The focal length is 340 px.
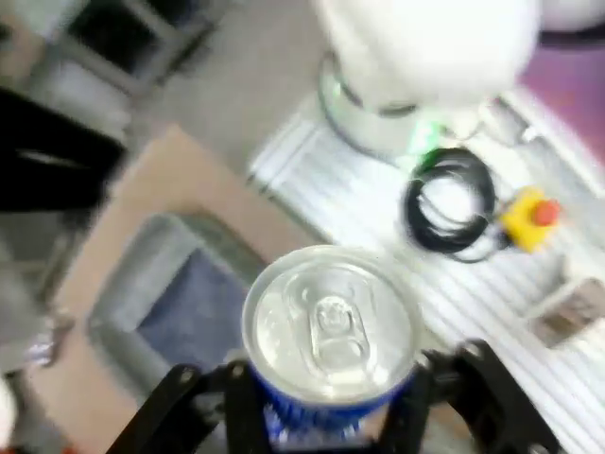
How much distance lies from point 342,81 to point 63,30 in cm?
107.6

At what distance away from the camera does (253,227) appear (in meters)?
0.416

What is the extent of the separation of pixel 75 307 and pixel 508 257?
0.705 m

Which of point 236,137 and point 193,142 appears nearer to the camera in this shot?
point 193,142

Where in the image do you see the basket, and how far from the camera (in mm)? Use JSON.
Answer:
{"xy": [143, 256], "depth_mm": 388}

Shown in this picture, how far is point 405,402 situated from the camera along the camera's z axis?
3.32 inches

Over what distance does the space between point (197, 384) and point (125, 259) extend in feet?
1.043

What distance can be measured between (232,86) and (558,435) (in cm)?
157.5

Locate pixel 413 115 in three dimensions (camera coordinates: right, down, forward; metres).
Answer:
(0.132, -0.140, 0.383)

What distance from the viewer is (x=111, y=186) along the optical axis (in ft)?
4.680

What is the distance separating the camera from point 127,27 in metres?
1.161

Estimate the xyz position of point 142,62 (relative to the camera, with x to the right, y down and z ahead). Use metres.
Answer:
(-0.719, -0.754, 1.278)

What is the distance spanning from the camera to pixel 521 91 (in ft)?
1.438

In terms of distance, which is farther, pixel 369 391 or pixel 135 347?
pixel 135 347

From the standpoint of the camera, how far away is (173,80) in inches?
55.60

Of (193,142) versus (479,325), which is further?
(479,325)

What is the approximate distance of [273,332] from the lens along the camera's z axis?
0.099m

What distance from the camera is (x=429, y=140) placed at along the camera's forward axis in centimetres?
47.8
